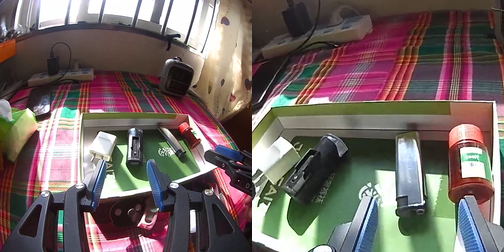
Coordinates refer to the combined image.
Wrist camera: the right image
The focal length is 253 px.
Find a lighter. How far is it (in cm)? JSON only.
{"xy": [409, 172], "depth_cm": 19.1}
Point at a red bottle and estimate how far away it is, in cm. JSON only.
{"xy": [471, 164], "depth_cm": 16.2}
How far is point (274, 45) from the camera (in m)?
0.462
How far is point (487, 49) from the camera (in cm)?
33.6
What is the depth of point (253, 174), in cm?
21.3
